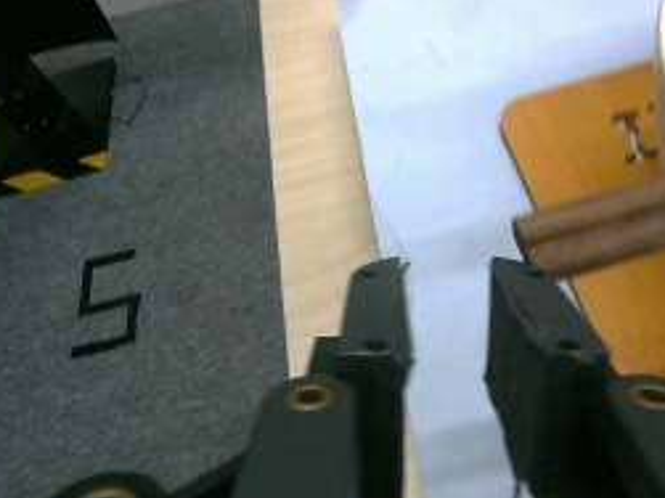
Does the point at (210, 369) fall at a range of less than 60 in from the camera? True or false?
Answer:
True.
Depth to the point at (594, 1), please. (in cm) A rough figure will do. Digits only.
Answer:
24
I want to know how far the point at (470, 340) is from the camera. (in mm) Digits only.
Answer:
175
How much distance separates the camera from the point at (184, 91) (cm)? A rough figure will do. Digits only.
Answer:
134
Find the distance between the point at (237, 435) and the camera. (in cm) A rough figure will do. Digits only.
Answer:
87
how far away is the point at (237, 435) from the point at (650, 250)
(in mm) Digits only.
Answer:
844
